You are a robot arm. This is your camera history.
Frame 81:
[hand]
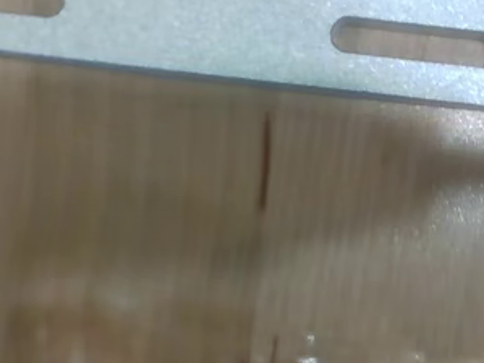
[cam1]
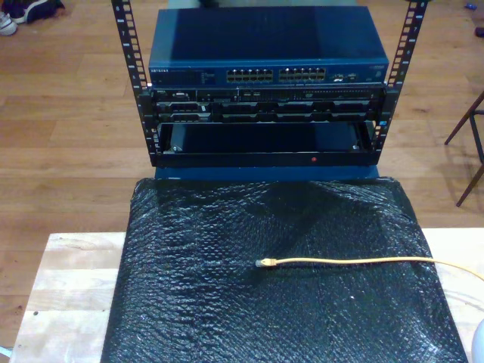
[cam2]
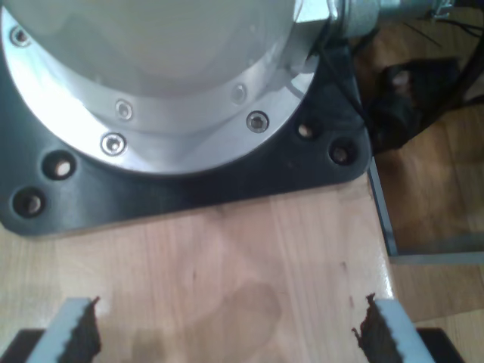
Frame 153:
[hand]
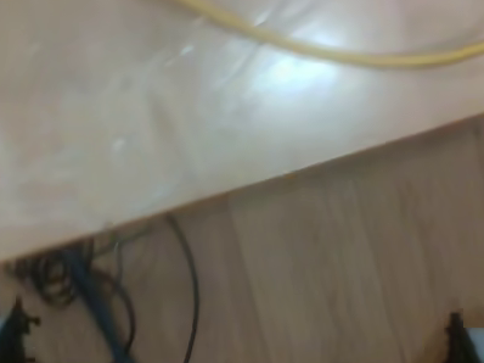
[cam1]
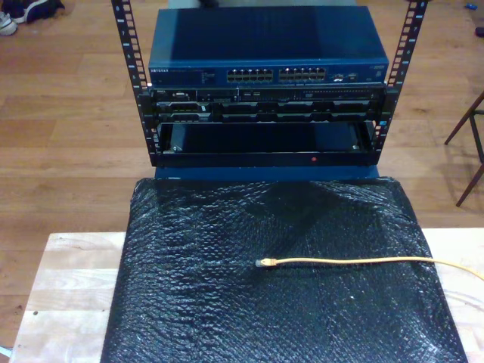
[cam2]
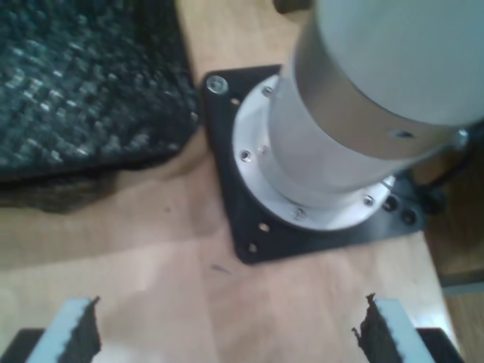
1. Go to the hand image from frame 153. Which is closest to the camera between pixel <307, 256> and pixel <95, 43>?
pixel <95, 43>
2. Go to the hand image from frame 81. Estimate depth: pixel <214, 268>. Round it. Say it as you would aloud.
eighteen centimetres
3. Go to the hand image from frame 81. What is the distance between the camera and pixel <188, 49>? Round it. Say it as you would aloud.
eighteen centimetres
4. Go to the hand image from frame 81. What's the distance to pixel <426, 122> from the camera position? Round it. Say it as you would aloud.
eighteen centimetres
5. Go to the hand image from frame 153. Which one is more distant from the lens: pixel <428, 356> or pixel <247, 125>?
pixel <428, 356>
